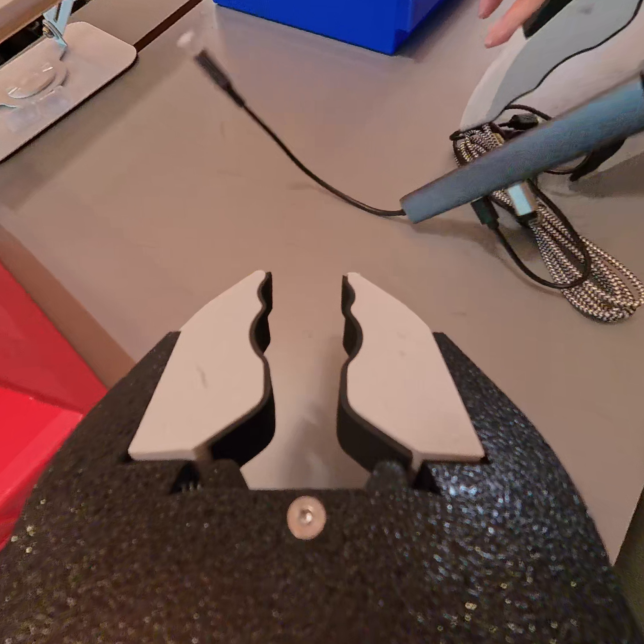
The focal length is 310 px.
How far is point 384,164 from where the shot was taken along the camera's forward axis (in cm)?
25.7

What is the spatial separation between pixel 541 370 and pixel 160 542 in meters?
0.212

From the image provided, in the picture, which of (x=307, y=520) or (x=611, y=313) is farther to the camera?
(x=611, y=313)

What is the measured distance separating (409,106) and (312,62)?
12.4 cm

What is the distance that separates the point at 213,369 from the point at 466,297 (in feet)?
0.605

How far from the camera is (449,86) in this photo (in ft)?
0.913

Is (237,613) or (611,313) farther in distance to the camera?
(611,313)

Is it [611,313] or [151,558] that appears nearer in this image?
[151,558]

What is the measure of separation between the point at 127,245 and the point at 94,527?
0.263m

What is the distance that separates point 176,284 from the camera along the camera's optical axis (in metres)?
0.240

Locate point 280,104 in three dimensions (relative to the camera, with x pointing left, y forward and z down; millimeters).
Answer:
(42, 295, -217)

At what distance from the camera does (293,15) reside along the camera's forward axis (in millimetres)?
320

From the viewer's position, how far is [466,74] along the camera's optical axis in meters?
0.282

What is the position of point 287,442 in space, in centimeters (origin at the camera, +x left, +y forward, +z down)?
(2.2, 19.5, 7.2)

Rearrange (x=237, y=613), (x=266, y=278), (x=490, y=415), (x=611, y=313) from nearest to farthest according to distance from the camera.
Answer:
1. (x=237, y=613)
2. (x=490, y=415)
3. (x=266, y=278)
4. (x=611, y=313)

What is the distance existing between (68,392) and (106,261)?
136 mm

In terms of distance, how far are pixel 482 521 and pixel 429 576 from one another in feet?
0.041

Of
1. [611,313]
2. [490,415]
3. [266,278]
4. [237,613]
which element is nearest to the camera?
[237,613]

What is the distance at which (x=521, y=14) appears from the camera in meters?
0.169

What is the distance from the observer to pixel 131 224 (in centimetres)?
26.5

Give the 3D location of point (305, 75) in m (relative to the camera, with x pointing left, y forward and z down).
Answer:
(0.018, 0.306, -0.255)

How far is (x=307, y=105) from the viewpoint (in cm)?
29.1

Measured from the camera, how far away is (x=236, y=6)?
35.3 cm
